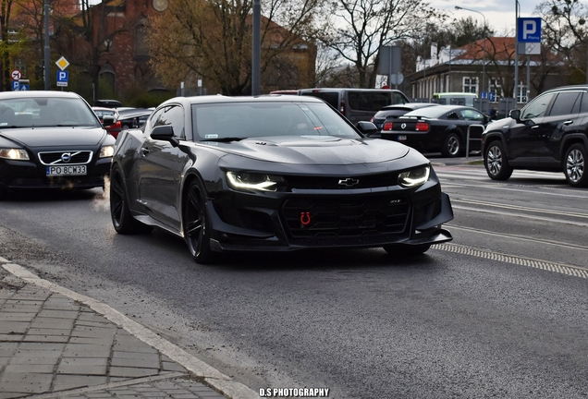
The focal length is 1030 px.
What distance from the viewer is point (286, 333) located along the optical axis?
573 centimetres

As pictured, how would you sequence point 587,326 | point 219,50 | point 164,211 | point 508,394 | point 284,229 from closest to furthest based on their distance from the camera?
point 508,394
point 587,326
point 284,229
point 164,211
point 219,50

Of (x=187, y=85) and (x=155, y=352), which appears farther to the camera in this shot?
(x=187, y=85)

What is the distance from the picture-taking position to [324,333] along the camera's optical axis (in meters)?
5.71

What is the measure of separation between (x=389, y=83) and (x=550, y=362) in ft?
114

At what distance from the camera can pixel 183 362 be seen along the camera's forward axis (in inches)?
188

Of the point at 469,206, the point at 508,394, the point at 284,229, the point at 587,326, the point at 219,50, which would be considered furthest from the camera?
the point at 219,50

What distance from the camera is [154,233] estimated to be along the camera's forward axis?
10750 mm

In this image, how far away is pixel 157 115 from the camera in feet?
33.7

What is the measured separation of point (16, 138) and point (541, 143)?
30.1ft

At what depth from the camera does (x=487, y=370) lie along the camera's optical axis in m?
4.87

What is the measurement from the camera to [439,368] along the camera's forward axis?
491cm

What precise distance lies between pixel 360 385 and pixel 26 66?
257 ft

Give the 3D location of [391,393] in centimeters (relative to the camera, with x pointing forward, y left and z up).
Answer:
(452, -43, -85)

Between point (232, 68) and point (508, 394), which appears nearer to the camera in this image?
point (508, 394)

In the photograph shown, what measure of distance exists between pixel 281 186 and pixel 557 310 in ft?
7.72

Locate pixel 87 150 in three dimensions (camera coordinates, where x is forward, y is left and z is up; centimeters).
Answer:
(1448, 291, 70)

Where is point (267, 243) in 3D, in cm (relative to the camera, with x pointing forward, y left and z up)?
(781, 20, -33)

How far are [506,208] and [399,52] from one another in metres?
22.3

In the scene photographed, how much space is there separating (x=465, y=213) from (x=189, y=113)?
4.45 meters

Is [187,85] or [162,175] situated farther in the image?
[187,85]

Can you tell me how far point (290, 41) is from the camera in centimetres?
5416

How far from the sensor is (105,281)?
767 cm
